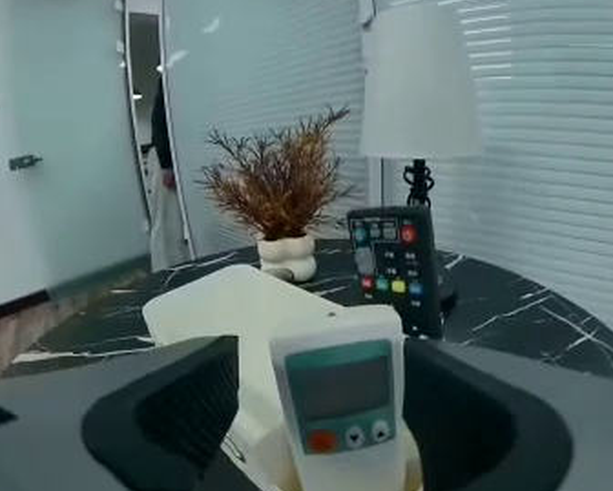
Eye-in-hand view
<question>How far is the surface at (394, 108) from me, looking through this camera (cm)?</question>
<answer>25.8 cm</answer>
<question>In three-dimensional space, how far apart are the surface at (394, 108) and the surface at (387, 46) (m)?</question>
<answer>0.072 m</answer>
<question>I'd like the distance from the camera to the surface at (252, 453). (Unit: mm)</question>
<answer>140 mm</answer>
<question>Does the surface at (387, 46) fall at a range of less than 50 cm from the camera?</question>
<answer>Yes</answer>
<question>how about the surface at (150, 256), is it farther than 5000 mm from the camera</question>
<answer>No</answer>
